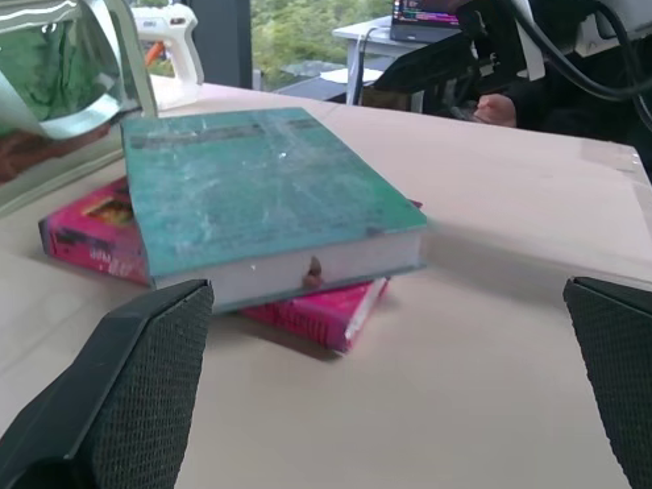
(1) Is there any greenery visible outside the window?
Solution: Yes, there is.
(2) Along the viewing direction, how far away is the surface at (61, 37) (cm)?
Solution: Around 44 centimetres
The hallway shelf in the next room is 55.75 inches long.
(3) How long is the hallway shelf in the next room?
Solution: 55.75 inches.
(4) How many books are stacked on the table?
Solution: Two.
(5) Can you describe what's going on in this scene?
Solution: A teal hardcover lies on top of a bright pink book on a pale tabletop, with dark gripper fingers reaching in from both sides. A clear container with something green inside sits at the left. In the background there are a laptop on a desk, part of another robot arm, a person's hand and a window with plants outside.
